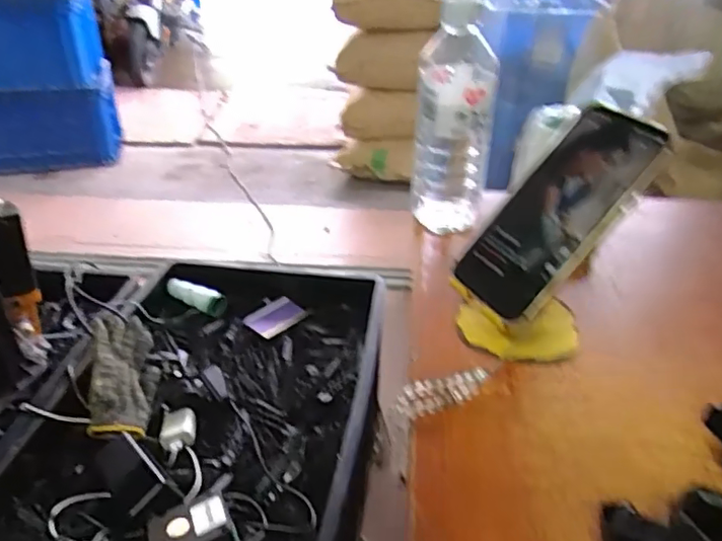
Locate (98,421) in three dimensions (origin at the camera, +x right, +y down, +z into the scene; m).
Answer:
(-0.340, 0.196, 0.769)

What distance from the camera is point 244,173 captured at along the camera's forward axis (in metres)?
2.217

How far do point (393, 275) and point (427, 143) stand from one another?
3.445ft

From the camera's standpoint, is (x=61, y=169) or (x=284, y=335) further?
(x=61, y=169)

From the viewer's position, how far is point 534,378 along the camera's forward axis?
0.420m

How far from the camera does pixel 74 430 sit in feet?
2.574

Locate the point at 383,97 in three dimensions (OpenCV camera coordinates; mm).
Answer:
(79, -599, 2025)

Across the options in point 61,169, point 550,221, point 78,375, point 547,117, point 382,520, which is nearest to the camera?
point 550,221

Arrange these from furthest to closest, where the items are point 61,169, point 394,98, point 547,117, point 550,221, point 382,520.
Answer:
point 61,169 → point 394,98 → point 382,520 → point 547,117 → point 550,221

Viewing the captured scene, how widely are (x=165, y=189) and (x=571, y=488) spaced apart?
6.552 feet

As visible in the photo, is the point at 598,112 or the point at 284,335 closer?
the point at 598,112

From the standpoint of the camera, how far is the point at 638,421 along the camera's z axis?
0.391 metres

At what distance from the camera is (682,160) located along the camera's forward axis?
80.3cm

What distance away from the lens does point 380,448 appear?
109.4 cm

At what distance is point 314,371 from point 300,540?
11.09 inches

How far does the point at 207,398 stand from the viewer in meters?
0.849

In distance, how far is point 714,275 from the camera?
1.764 ft

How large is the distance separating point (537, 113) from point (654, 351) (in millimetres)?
240

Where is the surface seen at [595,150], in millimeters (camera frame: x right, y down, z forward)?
(167, -86, 416)

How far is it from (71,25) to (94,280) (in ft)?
4.883

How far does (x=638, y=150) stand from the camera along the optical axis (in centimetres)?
40.0

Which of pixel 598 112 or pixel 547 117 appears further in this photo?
pixel 547 117

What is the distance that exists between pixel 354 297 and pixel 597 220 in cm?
67.8
